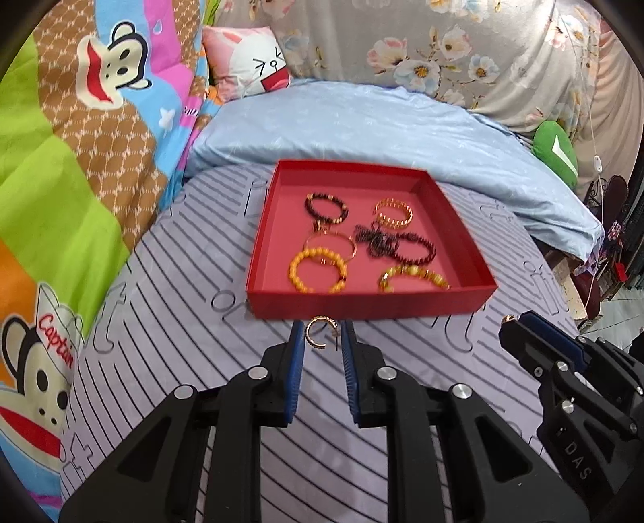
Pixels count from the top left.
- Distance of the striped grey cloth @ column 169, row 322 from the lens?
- 21.3 centimeters
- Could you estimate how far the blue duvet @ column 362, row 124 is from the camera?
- 53.6 centimeters
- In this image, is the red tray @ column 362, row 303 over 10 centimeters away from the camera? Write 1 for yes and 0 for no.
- 1
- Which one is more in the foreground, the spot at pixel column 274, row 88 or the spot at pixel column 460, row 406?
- the spot at pixel column 460, row 406
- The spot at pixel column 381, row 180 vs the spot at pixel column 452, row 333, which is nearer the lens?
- the spot at pixel column 452, row 333
